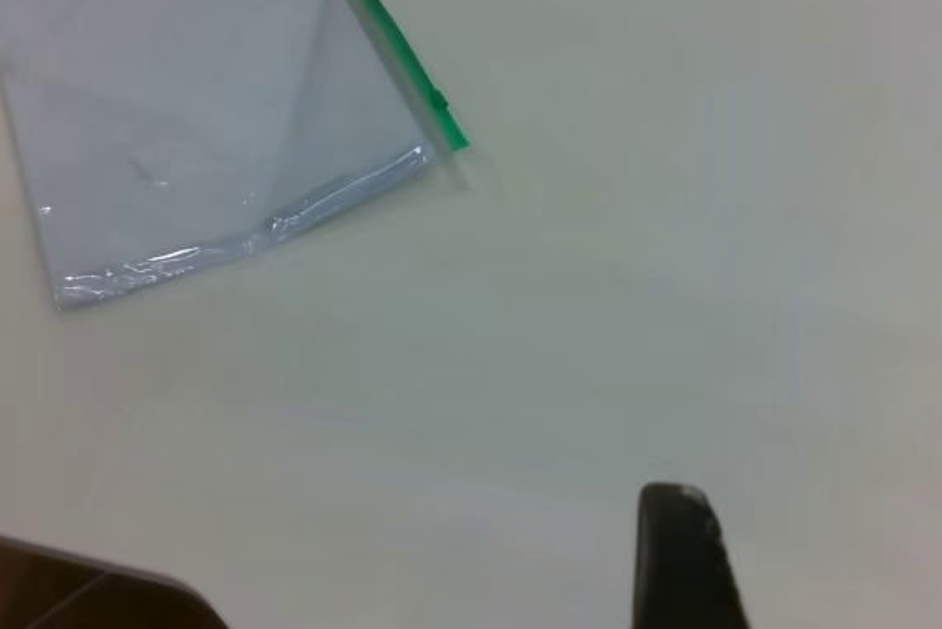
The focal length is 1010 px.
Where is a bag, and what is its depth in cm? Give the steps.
Location: (191, 88)
Opposite edges: (11, 126), (363, 31)
Apparent size = √((363 - 11)² + (126 - 31)²) = 365 px
Physical size ≈ 21.6 cm
Depth = focal length · physical size / apparent size = 1010 · 21.6 / 365 = 59.8 cm
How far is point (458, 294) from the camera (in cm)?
54.3
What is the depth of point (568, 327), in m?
0.53
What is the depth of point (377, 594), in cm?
46.1
